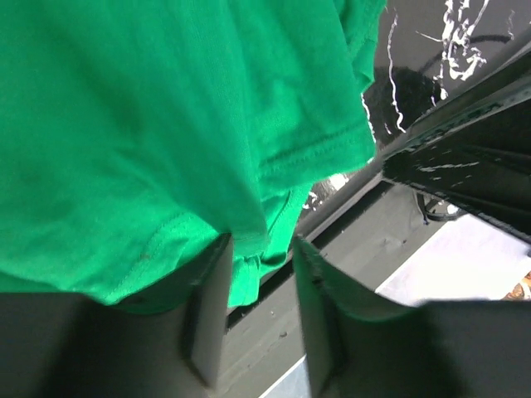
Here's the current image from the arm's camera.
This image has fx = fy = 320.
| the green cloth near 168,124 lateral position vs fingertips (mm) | 34 to the left |
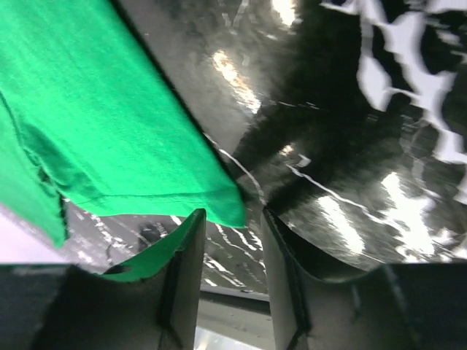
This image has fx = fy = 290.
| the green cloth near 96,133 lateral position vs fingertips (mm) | 80 to the left |
